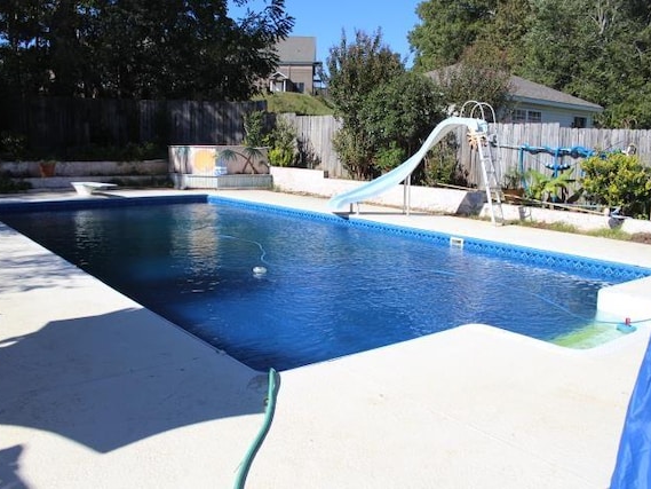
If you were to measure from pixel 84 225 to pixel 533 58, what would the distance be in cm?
2299

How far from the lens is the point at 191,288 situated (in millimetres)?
7460

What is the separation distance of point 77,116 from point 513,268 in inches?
589

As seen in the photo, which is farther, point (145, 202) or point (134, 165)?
point (134, 165)

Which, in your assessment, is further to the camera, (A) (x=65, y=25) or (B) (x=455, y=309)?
(A) (x=65, y=25)

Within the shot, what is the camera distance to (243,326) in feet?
20.2

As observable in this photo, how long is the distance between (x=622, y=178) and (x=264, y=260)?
5.65 metres

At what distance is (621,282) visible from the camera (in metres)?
7.70

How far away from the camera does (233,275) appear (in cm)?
813

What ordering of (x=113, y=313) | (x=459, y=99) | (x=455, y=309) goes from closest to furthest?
1. (x=113, y=313)
2. (x=455, y=309)
3. (x=459, y=99)

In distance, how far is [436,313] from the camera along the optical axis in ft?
21.8

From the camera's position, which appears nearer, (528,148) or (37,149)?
(528,148)

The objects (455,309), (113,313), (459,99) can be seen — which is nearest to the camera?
(113,313)

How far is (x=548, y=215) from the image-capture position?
10.8m

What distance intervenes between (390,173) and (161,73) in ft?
39.0

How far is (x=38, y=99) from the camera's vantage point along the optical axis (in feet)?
59.9

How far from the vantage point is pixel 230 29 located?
828 inches

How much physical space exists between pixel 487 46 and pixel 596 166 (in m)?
22.4

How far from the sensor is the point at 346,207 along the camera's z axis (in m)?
13.0

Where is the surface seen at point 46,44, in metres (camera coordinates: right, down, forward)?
(-8.53, -6.12, 19.08)

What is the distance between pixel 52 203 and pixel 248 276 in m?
7.22

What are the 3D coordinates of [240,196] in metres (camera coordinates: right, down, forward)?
(-2.07, -1.17, 15.32)

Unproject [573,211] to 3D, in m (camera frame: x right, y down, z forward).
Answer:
(4.25, -0.57, 10.88)
